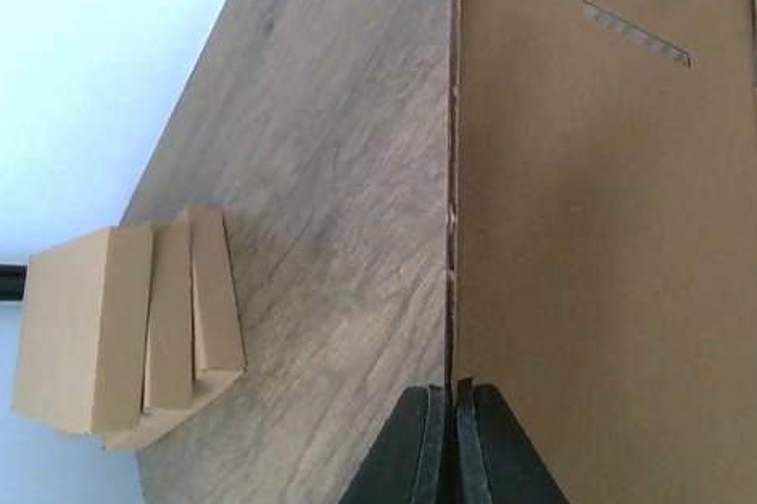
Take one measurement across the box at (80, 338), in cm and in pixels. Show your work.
Physical size ~ 13.0 cm
Edges: (74, 433), (88, 236)
Size in pixels = sqrt((88 - 74)**2 + (433 - 236)**2) = 197 px
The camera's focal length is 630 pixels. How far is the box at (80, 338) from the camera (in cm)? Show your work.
Depth = focal length * physical size / size in pixels = 630 * 13.0 / 197 = 41.6 cm
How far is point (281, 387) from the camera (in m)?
0.42
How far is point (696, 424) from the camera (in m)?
0.15
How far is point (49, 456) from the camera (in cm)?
59.0
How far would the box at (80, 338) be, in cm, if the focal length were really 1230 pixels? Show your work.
Depth = focal length * physical size / size in pixels = 1230 * 13.0 / 197 = 81.2 cm
